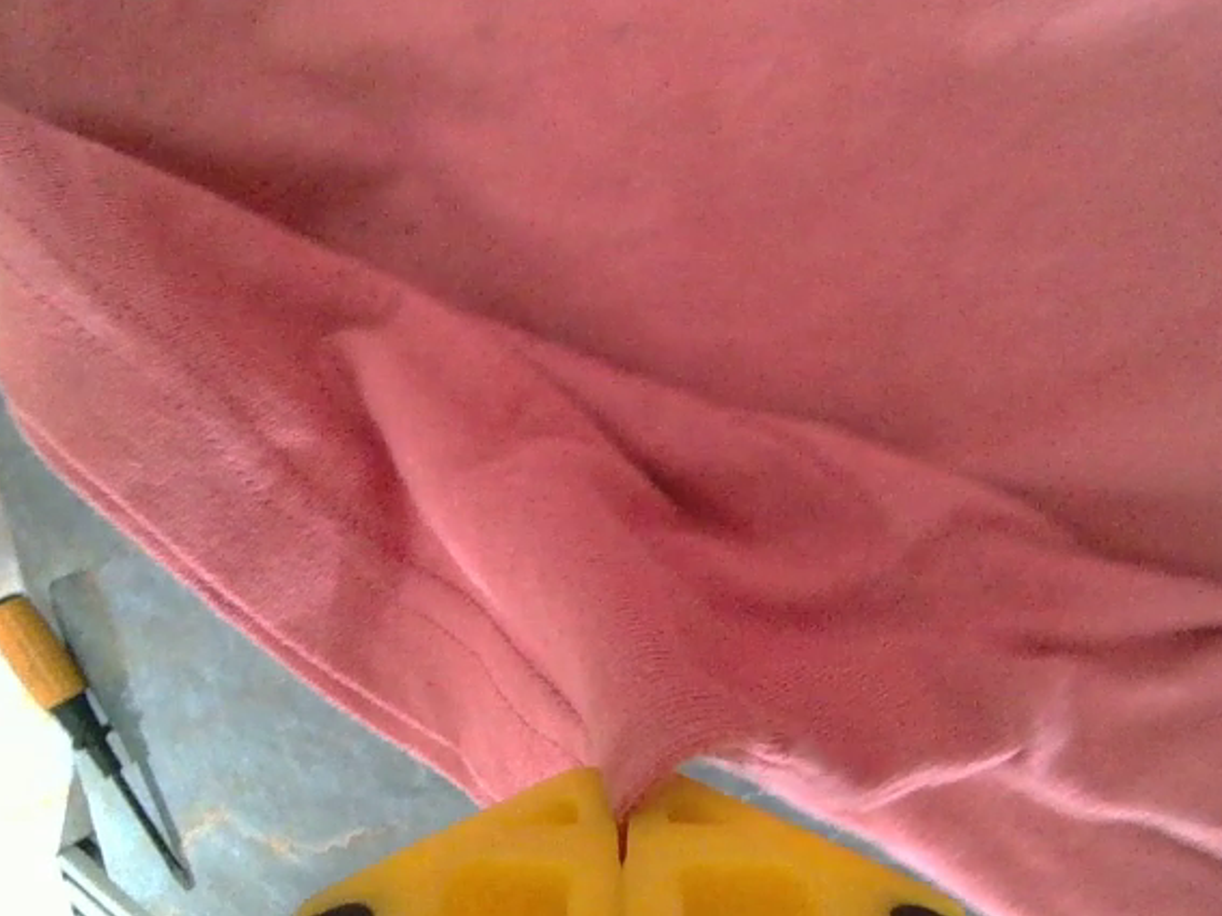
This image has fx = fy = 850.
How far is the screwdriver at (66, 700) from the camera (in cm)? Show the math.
Actual size ≈ 15.8 cm
Endpoints: (0, 600), (189, 883)
Size in the image = √((189 − 0)² + (883 − 600)²) = 340 px
Depth = focal length × actual size ÷ size in the image = 850 × 15.8 ÷ 340 = 39.5 cm
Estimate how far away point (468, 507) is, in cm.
14.7
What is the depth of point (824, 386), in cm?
14.7
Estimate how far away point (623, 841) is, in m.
0.075
